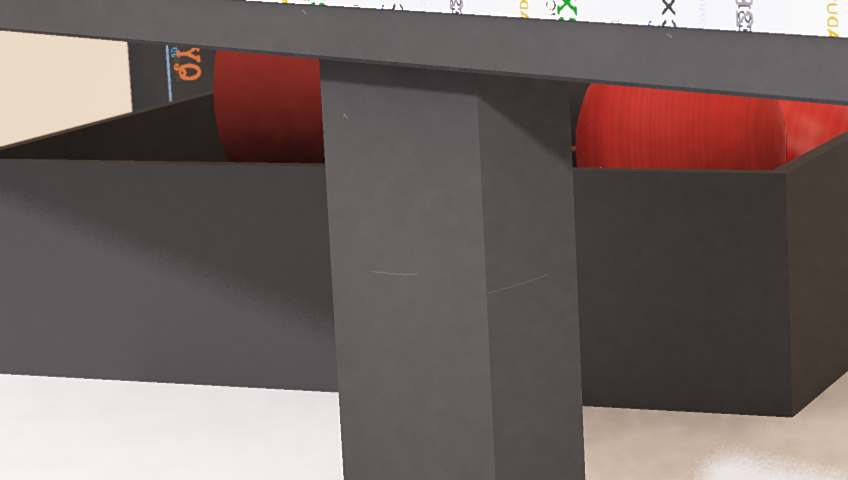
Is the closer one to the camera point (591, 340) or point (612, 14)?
point (612, 14)

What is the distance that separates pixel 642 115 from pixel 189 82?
317 millimetres

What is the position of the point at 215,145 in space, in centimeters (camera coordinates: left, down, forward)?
(8.5, -3.8, 107.2)

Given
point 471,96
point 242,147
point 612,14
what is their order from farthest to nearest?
point 242,147 > point 471,96 > point 612,14

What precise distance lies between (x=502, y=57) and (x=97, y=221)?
0.394 m

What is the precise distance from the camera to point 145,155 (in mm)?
1021

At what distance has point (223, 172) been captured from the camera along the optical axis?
0.865 meters

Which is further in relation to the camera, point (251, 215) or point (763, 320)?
point (251, 215)

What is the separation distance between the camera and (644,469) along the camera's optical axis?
2.457 ft

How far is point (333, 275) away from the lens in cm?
59.0

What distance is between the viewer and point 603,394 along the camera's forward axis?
0.824m

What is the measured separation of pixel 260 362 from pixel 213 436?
6.4cm

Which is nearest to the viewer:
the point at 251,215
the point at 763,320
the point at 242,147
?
the point at 763,320

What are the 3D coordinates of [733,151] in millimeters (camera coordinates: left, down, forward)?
(-109, -31, 930)

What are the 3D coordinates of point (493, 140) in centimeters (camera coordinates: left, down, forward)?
(-1.4, -2.1, 54.4)

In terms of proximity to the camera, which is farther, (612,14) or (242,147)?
(242,147)

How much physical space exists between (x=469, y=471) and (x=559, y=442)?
2.1 cm

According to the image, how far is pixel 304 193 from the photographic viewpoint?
0.854 m

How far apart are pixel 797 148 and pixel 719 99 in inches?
2.75

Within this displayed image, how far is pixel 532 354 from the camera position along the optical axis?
0.556 metres

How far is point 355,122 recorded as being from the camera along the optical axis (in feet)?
1.885

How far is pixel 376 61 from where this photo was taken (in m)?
0.550

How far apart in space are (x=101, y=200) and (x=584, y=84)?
293 millimetres
